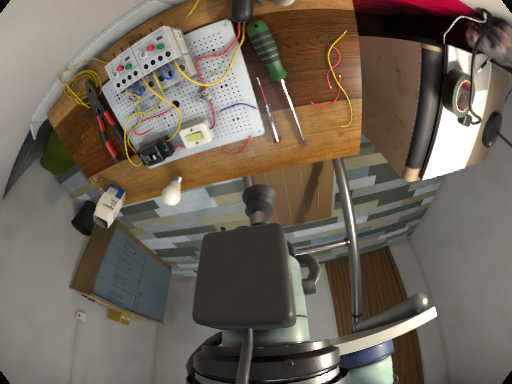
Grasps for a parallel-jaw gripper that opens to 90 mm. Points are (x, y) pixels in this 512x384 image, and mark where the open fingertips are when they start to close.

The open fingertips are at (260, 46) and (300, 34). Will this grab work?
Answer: No

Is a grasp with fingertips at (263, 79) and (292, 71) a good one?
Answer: No

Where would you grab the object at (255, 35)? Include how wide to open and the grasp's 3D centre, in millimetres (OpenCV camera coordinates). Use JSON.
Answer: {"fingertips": [[252, 55], [281, 44]], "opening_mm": 55, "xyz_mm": [19, -242, 257]}

